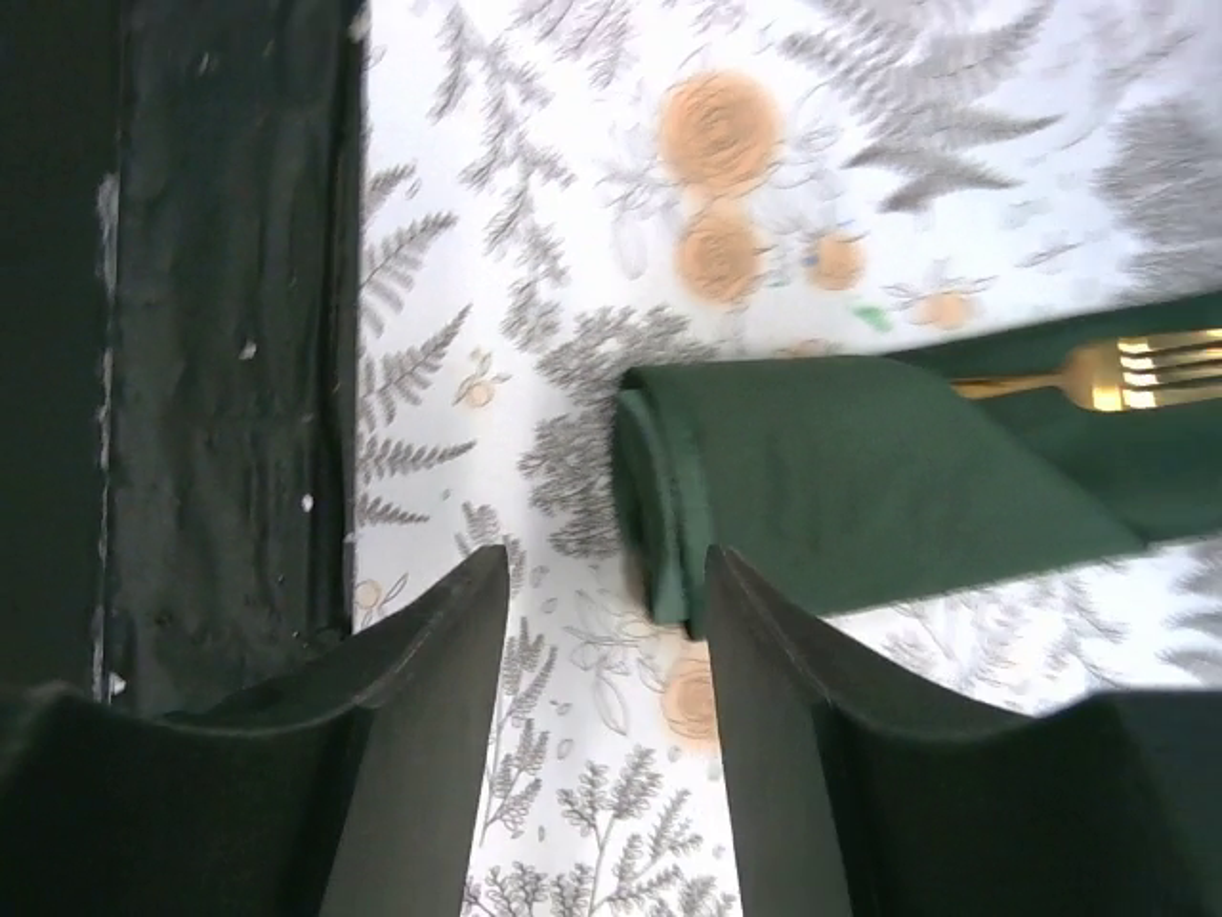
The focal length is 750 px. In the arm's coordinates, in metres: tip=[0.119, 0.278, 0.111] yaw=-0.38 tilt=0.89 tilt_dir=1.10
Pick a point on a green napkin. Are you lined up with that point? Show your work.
Green napkin: pixel (867, 486)
Spot straight below the gripper: (575, 530)
Error right in the picture ≈ 0.086 m
Error up in the picture ≈ 0.015 m
Picture right, in the arm's axes = (cos(yaw), sin(yaw)) = (cos(-0.38), sin(-0.38)) = (0.929, -0.371)
Picture up, in the arm's axes = (-sin(yaw), cos(yaw)) = (0.371, 0.929)
Move = error right * picture right + error up * picture up = 0.086 * (0.929, -0.371) + 0.015 * (0.371, 0.929) = (0.085, -0.018) m
New position = tip + move = (0.119, 0.278) + (0.085, -0.018) = (0.204, 0.260) m
Distance to move = sqrt(0.085^2 + (-0.018)^2) = 0.087 m
Lined up (within 0.02 m)? 0.087 >= 0.02, so no
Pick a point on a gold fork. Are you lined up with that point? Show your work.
Gold fork: pixel (1156, 371)
Spot straight below the gripper: (575, 530)
Error right in the picture ≈ 0.191 m
Error up in the picture ≈ 0.054 m
Picture right, in the arm's axes = (cos(yaw), sin(yaw)) = (cos(-0.38), sin(-0.38)) = (0.929, -0.371)
Picture up, in the arm's axes = (-sin(yaw), cos(yaw)) = (0.371, 0.929)
Move = error right * picture right + error up * picture up = 0.191 * (0.929, -0.371) + 0.054 * (0.371, 0.929) = (0.197, -0.021) m
New position = tip + move = (0.119, 0.278) + (0.197, -0.021) = (0.316, 0.257) m
Distance to move = sqrt(0.197^2 + (-0.021)^2) = 0.198 m
Lined up (within 0.02 m)? 0.198 >= 0.02, so no
